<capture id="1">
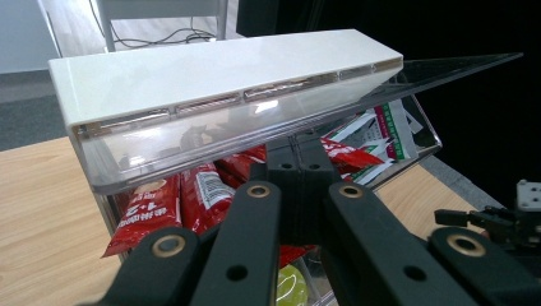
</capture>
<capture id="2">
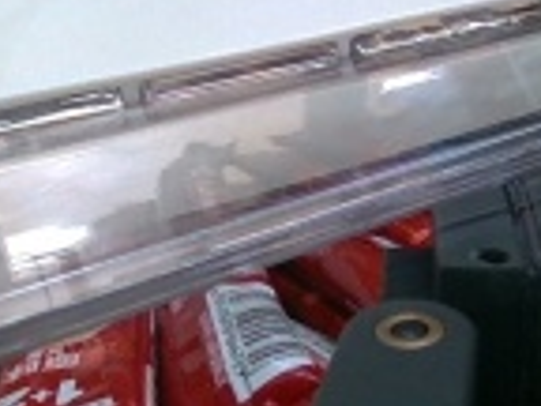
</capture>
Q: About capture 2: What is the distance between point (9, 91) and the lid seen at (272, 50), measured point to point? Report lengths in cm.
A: Approximately 4.7 centimetres.
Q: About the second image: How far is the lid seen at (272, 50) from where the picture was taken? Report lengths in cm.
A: Roughly 16.2 centimetres.
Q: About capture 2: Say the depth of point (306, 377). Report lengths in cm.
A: Point (306, 377) sits about 11.3 centimetres away.
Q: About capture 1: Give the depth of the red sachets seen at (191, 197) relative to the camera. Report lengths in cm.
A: I'd say 12.9 centimetres.
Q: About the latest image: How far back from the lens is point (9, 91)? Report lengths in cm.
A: It's roughly 14.4 centimetres from the lens.
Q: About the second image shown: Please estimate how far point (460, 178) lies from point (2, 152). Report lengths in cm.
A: Looks like 8.0 centimetres.
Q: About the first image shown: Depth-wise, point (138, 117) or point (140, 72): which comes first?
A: Should be point (138, 117).
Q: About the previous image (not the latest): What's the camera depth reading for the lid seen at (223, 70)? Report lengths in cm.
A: The camera is 18.2 centimetres from the lid seen at (223, 70).
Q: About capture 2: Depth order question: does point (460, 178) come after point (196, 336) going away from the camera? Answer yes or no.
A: No
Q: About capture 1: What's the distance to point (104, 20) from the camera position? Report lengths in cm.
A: 157.8 centimetres.
